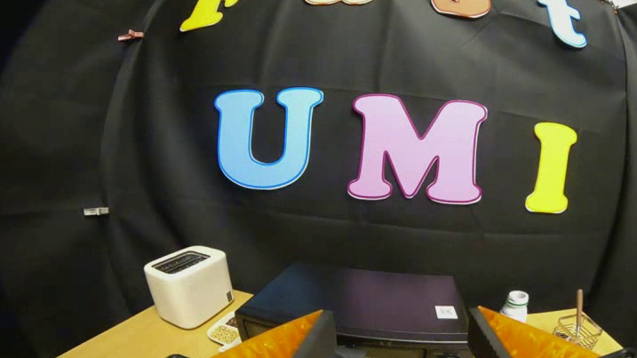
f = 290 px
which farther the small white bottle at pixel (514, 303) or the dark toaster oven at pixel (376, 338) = small white bottle
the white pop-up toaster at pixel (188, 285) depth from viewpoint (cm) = 55.2
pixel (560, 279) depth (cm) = 63.4
